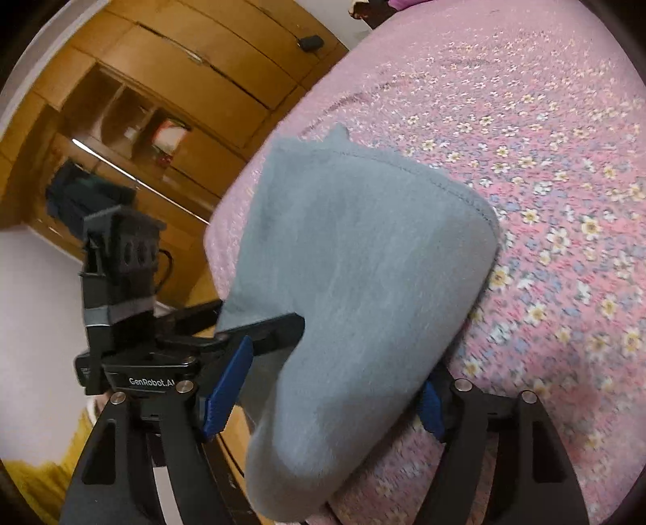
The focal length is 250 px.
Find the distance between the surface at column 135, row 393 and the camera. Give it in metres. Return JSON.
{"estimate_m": 0.080}
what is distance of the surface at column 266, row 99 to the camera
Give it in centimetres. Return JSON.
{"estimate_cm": 152.6}
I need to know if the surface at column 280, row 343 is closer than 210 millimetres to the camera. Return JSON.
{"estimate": true}
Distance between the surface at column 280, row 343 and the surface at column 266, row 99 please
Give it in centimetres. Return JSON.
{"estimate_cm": 198.0}
